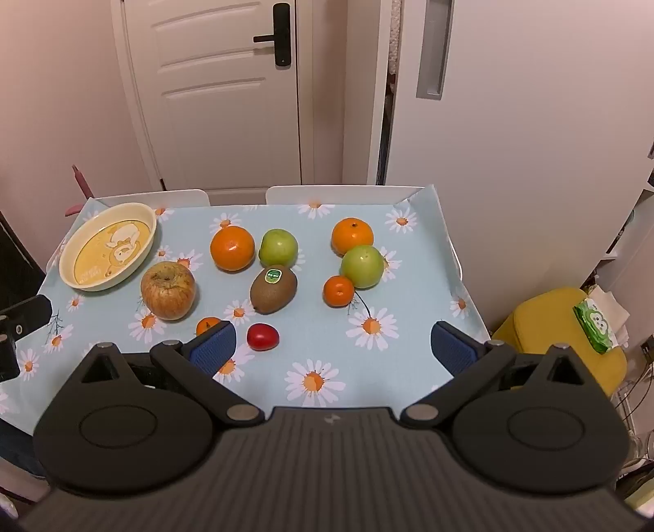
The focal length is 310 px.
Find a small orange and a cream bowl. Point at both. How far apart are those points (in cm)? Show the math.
Small orange: pixel (232, 244), depth ≈ 38.6 cm
Cream bowl: pixel (128, 211), depth ≈ 47.3 cm
Gap across the image ≈ 25.6 cm
Depth gap = 47.3 − 38.6 = 8.7 cm
Straight-line distance = √(gap across the image² + depth gap²) = √(25.6² + 8.7²) = 27.0 cm
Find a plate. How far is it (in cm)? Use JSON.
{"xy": [112, 244], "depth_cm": 43.5}
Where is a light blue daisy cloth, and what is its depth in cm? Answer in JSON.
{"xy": [366, 353], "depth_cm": 32.6}
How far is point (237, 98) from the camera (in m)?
1.160
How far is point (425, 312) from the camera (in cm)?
36.5
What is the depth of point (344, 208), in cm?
50.5
